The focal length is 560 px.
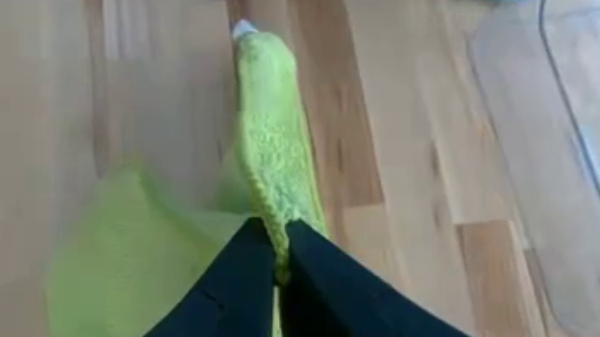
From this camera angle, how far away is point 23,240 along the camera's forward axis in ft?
1.037

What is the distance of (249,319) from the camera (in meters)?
0.067

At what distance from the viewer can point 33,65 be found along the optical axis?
0.344 meters

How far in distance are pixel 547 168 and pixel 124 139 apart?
0.291 m

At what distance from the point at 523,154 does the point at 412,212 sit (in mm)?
95

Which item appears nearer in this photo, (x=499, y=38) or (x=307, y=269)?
(x=307, y=269)

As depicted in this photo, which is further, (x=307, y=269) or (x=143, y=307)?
(x=143, y=307)

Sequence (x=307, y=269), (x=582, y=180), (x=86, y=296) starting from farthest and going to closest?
1. (x=582, y=180)
2. (x=86, y=296)
3. (x=307, y=269)

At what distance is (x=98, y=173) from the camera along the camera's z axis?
337 mm

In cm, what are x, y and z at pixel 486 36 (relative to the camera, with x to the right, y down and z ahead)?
(13.5, -9.8, 43.0)

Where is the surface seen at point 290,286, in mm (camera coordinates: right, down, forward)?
(-2, 18, 89)

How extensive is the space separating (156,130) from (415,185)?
0.574 ft

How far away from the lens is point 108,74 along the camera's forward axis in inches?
13.95

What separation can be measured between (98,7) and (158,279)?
0.622ft

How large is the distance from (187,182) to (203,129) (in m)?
0.037

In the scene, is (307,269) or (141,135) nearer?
(307,269)

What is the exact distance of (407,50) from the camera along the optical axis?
41.1 centimetres

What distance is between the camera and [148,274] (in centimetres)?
32.5

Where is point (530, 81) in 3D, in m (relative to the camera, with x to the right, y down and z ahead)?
(0.165, -0.064, 0.429)

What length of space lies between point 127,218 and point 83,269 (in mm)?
40

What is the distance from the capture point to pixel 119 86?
354mm

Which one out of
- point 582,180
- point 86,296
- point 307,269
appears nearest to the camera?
point 307,269

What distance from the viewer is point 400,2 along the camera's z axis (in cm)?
42.1
